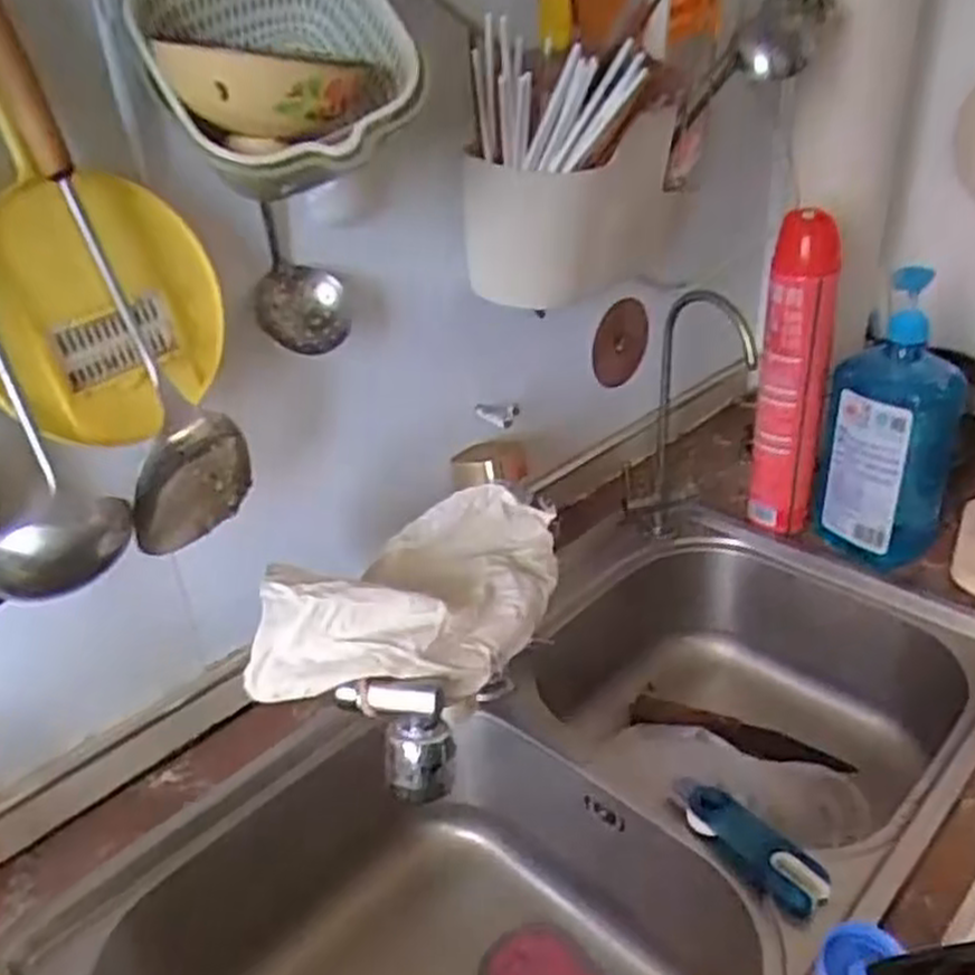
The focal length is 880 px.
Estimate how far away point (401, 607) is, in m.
0.60
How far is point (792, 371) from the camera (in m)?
0.85
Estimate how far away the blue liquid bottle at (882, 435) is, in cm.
84.2
